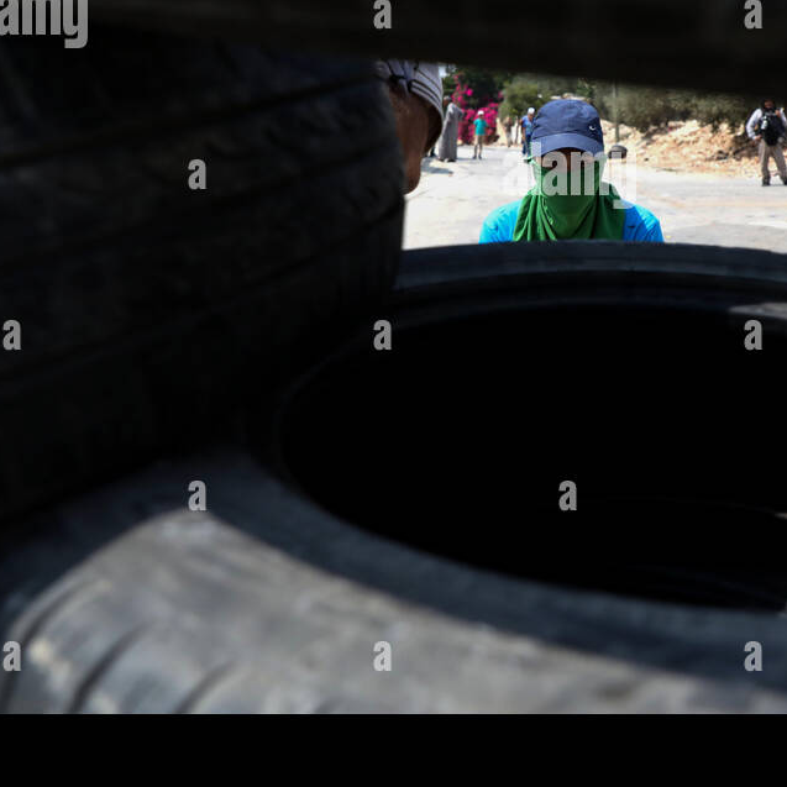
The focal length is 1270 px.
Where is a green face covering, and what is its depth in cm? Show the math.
Location: (570, 208)
Edge pixels: (520, 210), (623, 209)
Span in the image = √((623 - 520)² + (210 - 209)²) = 103 px
True span ≈ 26.7 cm
Distance = focal length · true span / span in the image = 1270 · 26.7 / 103 = 329.2 cm
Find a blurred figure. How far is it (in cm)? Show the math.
Location: (570, 187)
Edge pixels: (549, 103), (581, 237)
Span in the image = √((581 - 549)² + (237 - 103)²) = 138 px
True span ≈ 36.2 cm
Distance = focal length · true span / span in the image = 1270 · 36.2 / 138 = 333.1 cm
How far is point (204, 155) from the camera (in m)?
1.44
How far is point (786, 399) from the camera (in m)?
1.96
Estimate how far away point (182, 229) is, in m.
1.42
